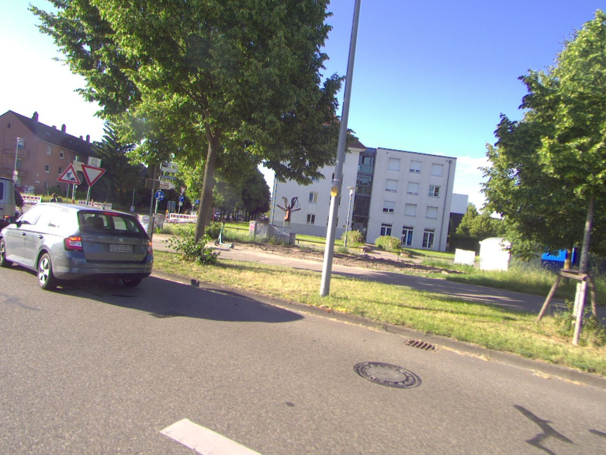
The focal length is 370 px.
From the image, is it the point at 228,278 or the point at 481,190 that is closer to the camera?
the point at 228,278

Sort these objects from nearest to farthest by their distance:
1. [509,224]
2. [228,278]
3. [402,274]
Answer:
[228,278], [402,274], [509,224]

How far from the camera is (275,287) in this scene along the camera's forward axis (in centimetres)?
852

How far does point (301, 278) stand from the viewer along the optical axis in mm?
10775

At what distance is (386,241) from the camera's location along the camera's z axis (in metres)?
39.9

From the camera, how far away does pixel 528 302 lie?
36.5 ft

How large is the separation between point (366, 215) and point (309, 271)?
38.0 meters

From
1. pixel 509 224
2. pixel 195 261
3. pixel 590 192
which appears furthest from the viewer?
pixel 509 224

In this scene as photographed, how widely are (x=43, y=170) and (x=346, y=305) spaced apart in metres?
68.3

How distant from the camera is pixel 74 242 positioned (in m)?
6.00

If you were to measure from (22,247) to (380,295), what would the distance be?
300 inches

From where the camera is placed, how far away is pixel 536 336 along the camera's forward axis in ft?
21.7

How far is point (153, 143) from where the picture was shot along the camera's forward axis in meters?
13.2

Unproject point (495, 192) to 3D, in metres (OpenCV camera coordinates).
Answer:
(8.04, -1.41, 15.57)

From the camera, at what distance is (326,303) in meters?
7.42

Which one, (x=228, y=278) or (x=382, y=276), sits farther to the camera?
(x=382, y=276)

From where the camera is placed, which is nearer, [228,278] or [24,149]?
[228,278]

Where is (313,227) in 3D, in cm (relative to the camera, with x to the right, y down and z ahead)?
(142, 0, 4848)

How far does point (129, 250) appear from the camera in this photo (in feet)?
21.3

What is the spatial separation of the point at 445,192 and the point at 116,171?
5601 centimetres

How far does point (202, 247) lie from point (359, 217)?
3941 centimetres

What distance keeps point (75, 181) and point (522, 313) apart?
54.8 ft

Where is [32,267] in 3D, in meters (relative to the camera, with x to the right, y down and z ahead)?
(-4.70, 0.67, 6.51)
